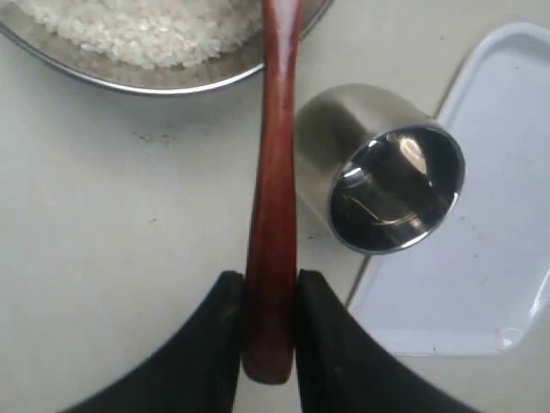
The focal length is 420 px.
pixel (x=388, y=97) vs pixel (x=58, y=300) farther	pixel (x=58, y=300)
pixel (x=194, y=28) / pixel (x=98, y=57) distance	3.8 centimeters
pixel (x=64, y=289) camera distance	25.6 centimeters
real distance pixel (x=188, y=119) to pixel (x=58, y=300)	13.8 centimeters
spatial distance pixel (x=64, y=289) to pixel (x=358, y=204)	18.1 centimeters
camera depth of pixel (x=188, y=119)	22.8 centimeters
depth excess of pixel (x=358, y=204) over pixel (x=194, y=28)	6.2 centimeters
